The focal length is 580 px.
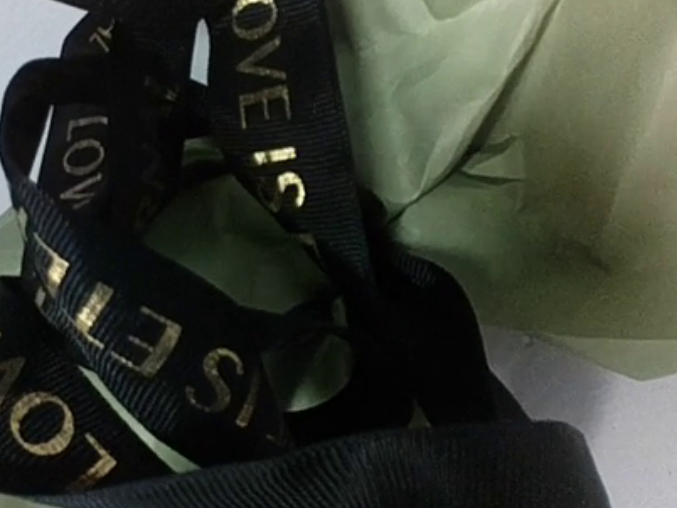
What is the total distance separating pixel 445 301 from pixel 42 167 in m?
0.076

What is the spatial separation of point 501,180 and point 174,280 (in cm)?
7.2

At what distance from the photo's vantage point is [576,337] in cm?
10.8

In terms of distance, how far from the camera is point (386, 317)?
10.2 centimetres

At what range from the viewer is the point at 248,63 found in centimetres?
10.1

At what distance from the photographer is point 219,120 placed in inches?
4.02

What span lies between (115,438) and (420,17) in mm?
92

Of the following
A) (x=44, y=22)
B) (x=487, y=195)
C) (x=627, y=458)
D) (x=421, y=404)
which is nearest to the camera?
(x=421, y=404)

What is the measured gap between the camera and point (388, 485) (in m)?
0.064

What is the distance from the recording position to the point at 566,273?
0.111 m

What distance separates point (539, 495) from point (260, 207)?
0.070 metres

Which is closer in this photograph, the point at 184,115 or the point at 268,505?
the point at 268,505

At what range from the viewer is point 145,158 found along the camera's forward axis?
101 millimetres

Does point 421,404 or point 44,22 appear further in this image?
point 44,22

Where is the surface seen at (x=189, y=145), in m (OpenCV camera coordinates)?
(-0.030, -0.022, 0.112)

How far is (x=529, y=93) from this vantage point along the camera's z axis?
107 mm

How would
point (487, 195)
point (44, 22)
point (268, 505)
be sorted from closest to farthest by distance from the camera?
point (268, 505) < point (487, 195) < point (44, 22)

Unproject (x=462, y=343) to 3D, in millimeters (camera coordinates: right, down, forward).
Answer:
(22, 16, 100)

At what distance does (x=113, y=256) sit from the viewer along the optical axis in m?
0.080

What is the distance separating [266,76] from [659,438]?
149 millimetres

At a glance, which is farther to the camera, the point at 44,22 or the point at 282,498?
the point at 44,22

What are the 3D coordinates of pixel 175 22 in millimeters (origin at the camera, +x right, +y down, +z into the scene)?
(-30, -43, 100)

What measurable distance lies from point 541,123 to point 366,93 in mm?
36
